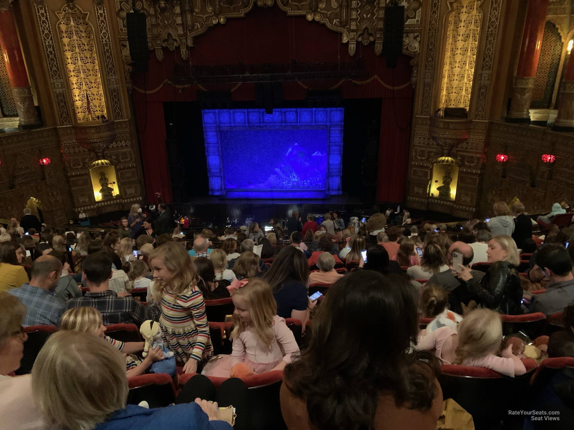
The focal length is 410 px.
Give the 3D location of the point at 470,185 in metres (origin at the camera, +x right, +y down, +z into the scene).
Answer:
(4.67, -0.76, 10.34)

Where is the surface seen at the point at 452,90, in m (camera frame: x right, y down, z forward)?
(4.22, -3.17, 10.38)

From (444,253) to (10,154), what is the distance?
31.6 feet

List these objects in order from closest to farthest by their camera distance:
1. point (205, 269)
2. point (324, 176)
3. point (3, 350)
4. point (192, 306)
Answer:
point (3, 350)
point (192, 306)
point (205, 269)
point (324, 176)

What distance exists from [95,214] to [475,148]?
1013 cm

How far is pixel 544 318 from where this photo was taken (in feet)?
8.78

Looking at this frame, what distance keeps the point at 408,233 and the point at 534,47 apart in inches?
203

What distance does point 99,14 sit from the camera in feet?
33.7

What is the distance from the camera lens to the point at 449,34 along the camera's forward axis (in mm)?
9938

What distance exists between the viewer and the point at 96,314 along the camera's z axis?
212 centimetres

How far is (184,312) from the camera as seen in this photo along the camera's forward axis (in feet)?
8.04

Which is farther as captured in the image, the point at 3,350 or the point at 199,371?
the point at 199,371

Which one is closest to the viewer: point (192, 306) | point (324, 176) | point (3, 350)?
point (3, 350)

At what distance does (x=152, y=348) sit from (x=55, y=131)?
10121 millimetres

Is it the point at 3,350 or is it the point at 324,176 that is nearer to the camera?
the point at 3,350

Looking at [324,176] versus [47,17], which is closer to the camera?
[47,17]

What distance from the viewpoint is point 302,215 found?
11820mm

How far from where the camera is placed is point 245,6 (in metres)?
10.2

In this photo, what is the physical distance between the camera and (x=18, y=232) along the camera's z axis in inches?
287

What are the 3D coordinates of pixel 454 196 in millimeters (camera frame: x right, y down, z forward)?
(4506, -487, 10984)

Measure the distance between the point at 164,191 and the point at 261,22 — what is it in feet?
18.3

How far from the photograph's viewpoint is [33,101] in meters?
9.98

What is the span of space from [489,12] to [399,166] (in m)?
4.23
